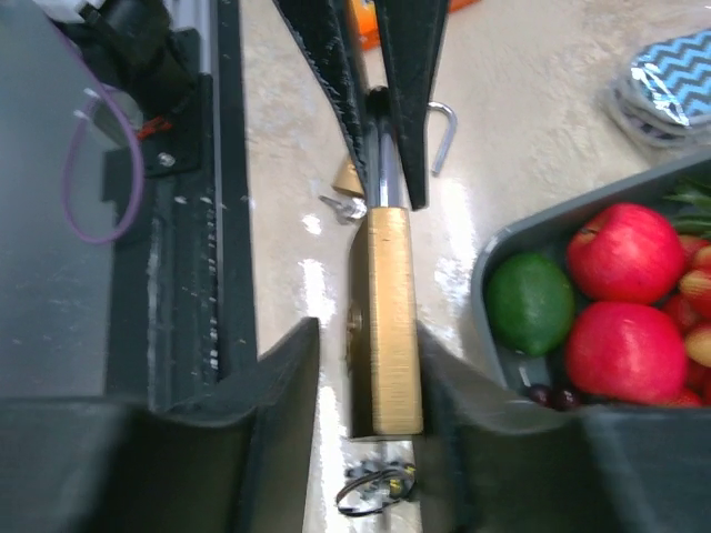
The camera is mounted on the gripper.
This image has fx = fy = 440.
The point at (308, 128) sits 47 cm from the camera.
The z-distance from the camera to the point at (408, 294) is 10 cm.
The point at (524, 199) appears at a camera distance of 41 cm.
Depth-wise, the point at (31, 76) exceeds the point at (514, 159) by 13 cm.
